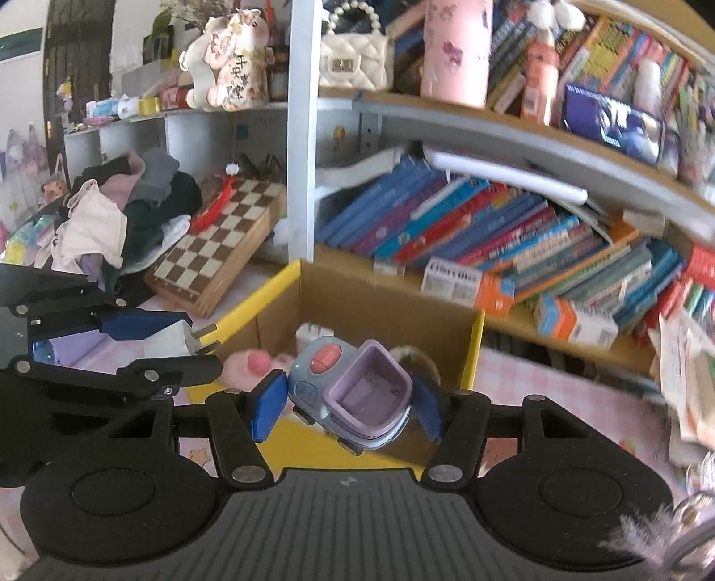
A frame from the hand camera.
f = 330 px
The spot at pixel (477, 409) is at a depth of 3.3 in.
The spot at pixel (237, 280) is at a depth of 23.0 in.
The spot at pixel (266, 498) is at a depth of 2.0 in.
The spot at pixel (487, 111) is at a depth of 13.5 in.
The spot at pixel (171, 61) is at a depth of 29.8 in.
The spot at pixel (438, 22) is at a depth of 11.3 in.
